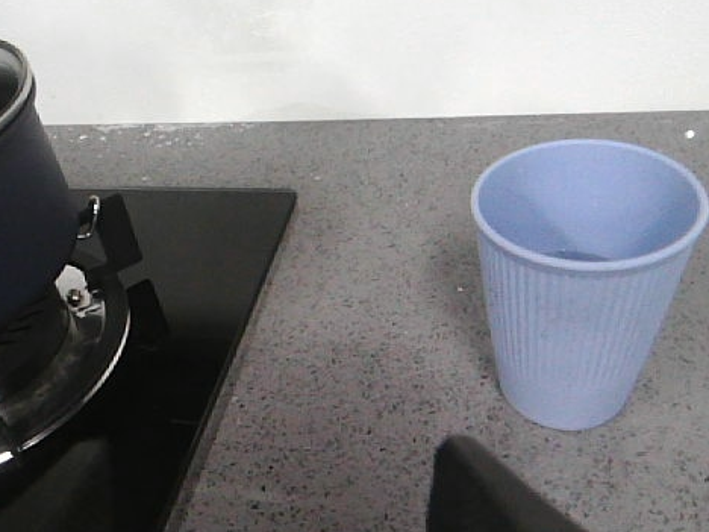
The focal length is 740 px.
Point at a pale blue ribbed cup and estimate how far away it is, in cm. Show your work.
Position in the image: (593, 223)
Opposite edges: (506, 397), (617, 143)
Span in pixels = sqrt((617 - 506)^2 + (397 - 143)^2) = 277 px
Real span ≈ 11.8 cm
Depth = focal length * real span / span in pixels = 740 * 11.8 / 277 = 31.5 cm
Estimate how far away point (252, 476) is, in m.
0.343
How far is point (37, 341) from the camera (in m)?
0.384
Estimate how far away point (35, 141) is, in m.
0.340
